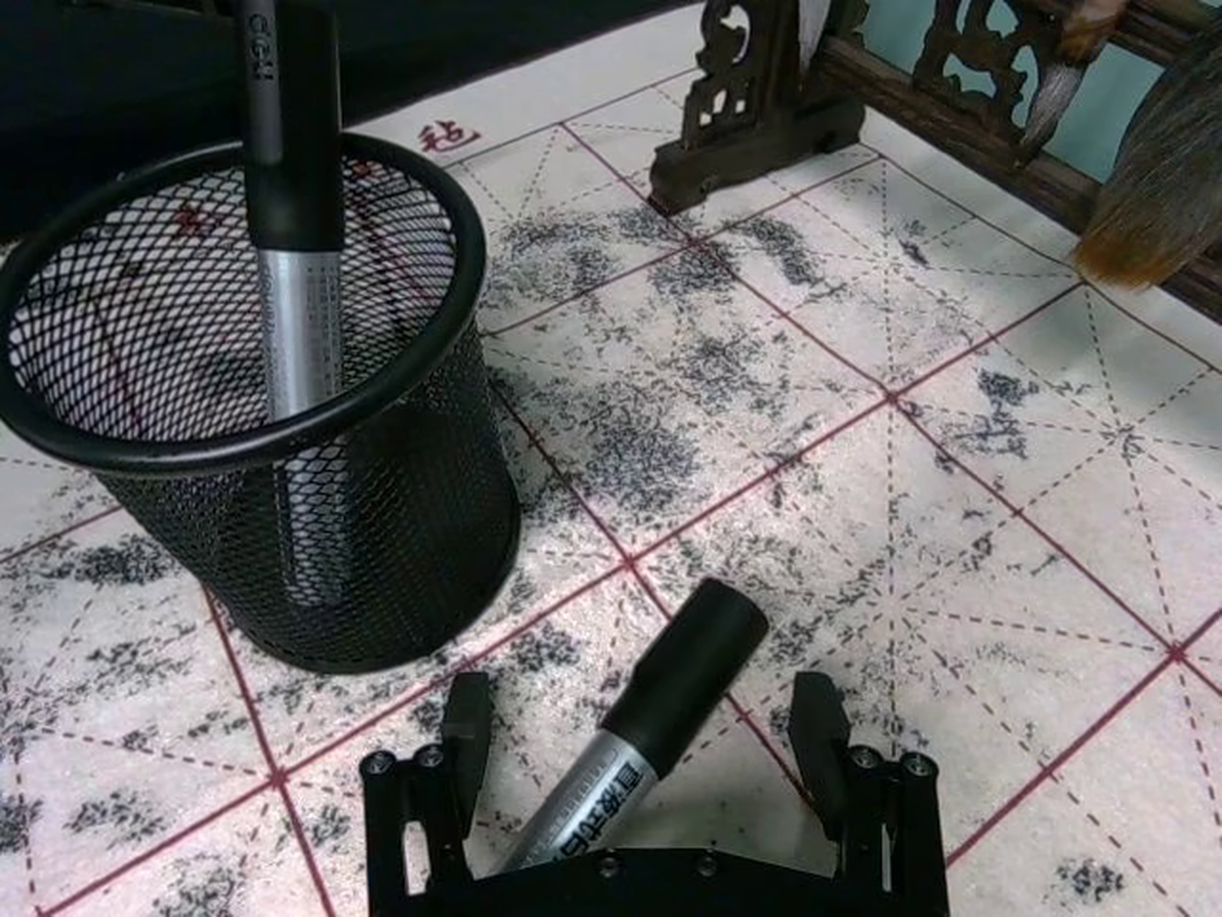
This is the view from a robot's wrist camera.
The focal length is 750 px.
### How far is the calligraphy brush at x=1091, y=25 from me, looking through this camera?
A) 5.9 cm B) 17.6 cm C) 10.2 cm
B)

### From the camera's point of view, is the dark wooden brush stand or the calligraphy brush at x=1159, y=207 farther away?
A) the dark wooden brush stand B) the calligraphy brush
A)

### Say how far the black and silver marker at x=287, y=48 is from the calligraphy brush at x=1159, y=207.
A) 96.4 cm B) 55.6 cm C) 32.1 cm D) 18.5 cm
D)

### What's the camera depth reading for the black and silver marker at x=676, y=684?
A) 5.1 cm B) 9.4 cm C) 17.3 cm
C)

